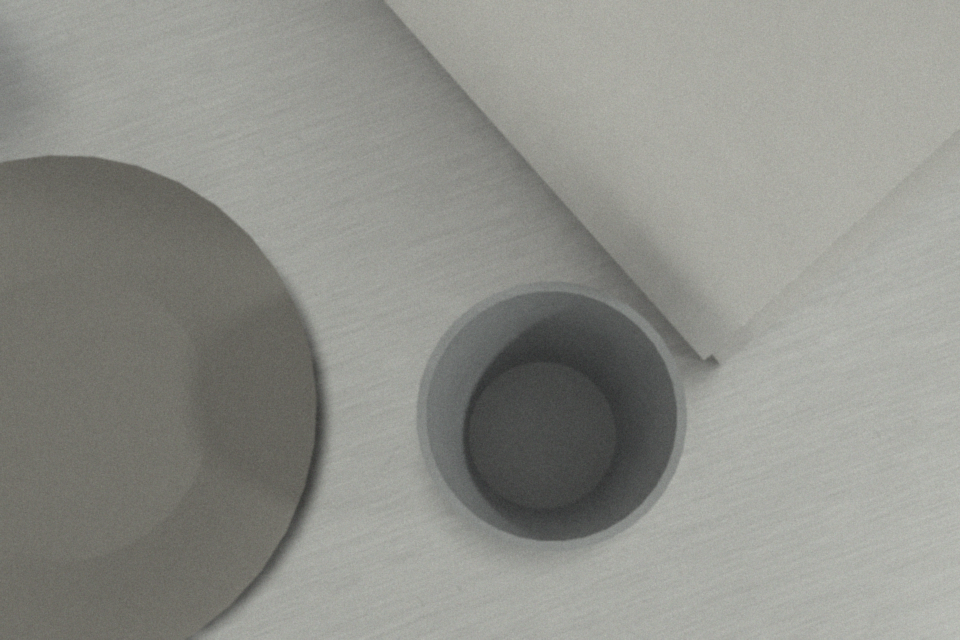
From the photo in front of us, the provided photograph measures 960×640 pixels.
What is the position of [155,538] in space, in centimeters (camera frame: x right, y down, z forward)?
(-11.1, 7.5, 58.6)

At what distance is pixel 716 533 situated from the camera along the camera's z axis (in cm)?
59.1

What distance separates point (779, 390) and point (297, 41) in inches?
8.37

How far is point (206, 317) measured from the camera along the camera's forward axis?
59.4 cm

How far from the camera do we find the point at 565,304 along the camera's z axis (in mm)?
529

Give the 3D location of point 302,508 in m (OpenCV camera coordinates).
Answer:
(-0.062, 0.065, 0.593)

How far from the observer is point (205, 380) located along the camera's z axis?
59.5cm

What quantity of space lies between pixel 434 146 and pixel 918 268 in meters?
0.177

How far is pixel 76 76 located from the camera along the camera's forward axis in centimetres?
61.5

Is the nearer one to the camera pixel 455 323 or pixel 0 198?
pixel 455 323

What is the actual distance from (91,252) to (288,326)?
7.7cm

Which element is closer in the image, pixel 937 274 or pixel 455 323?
pixel 455 323

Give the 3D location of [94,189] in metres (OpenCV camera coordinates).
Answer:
(-0.134, -0.045, 0.591)

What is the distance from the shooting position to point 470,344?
53.7 centimetres

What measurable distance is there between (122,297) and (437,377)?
14.0 centimetres

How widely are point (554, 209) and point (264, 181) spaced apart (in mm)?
104

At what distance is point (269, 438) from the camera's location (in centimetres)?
58.2

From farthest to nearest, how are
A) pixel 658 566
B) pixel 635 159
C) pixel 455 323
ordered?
pixel 658 566 > pixel 455 323 > pixel 635 159

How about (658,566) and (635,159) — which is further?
(658,566)

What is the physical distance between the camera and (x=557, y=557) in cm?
59.0

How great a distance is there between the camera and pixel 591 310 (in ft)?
1.732

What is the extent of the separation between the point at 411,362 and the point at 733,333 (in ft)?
0.411

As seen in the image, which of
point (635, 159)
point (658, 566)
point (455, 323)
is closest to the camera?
point (635, 159)
